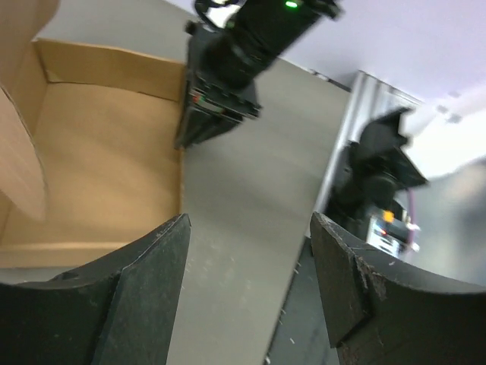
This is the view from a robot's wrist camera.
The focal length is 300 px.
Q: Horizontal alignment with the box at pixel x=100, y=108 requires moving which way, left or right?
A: For the box at pixel x=100, y=108, it's left.
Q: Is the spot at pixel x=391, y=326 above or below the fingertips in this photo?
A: The spot at pixel x=391, y=326 appears below the fingertips in the photo.
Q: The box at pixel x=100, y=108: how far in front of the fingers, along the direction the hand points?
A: About 25.8 centimetres along the axis.
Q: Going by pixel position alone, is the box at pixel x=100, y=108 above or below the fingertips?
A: In the image, the box at pixel x=100, y=108 is above the fingertips.
